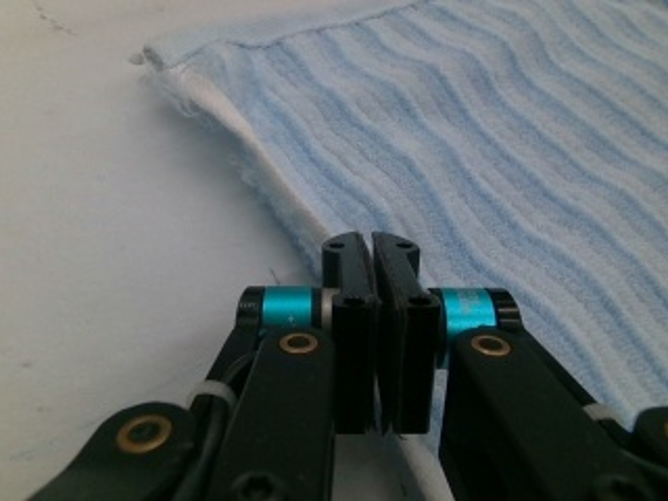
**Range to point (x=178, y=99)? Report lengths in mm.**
141

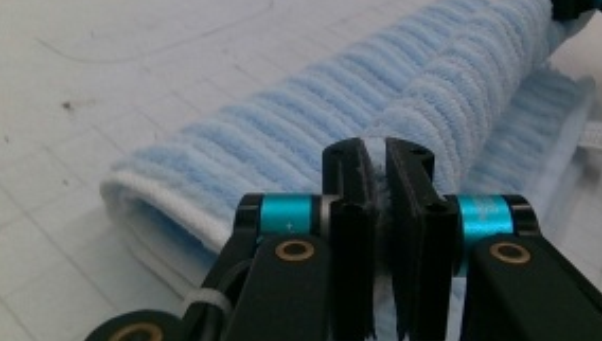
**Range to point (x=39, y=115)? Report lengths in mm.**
185

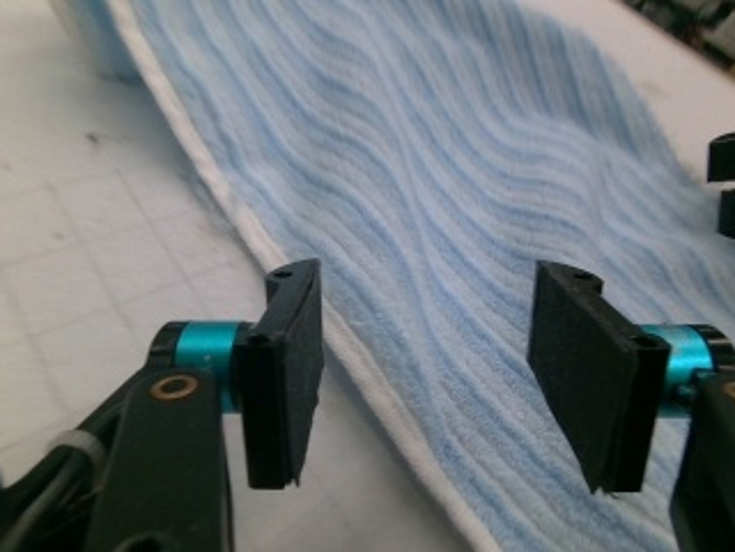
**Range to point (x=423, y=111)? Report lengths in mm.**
226

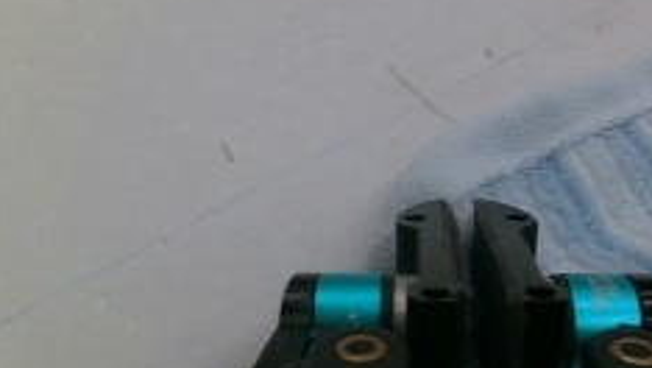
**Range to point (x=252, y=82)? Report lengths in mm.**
145

